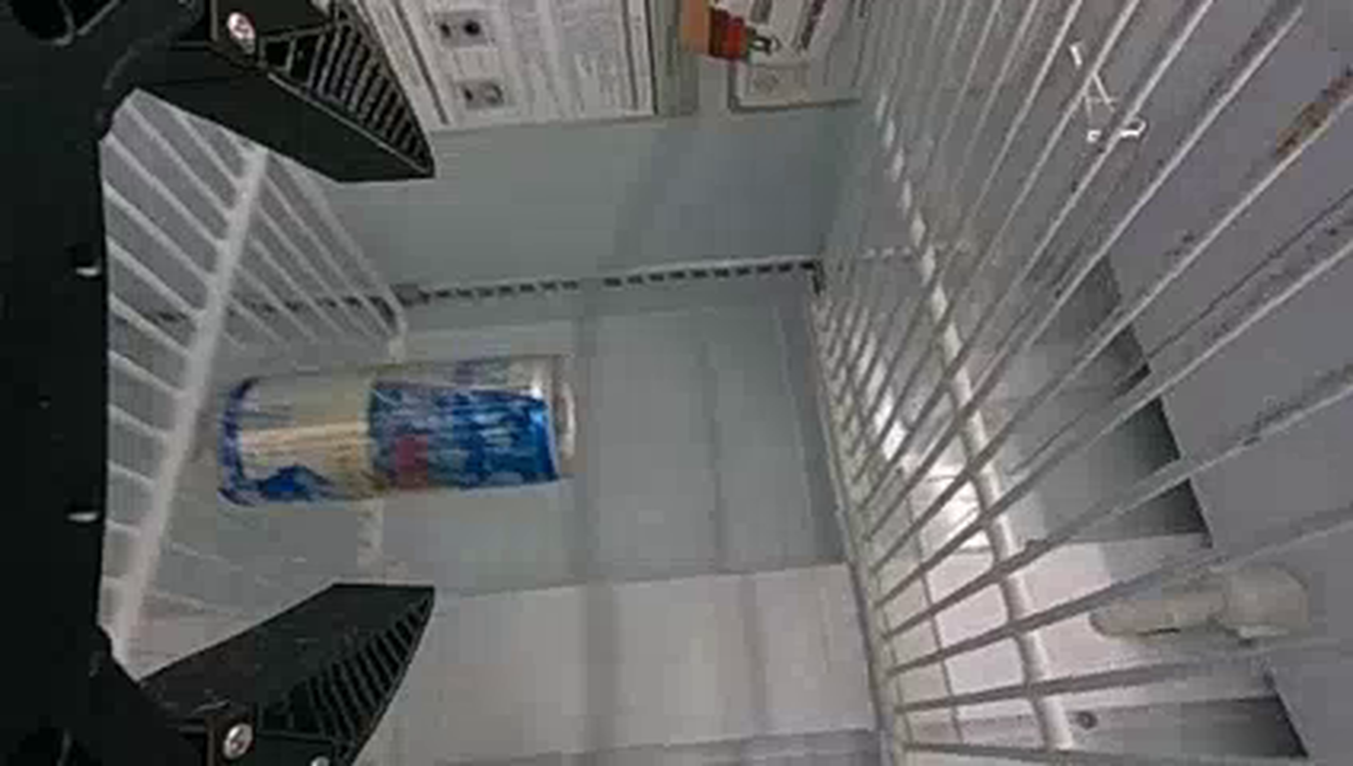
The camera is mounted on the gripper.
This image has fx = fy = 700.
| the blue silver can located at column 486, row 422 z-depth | 256 mm |
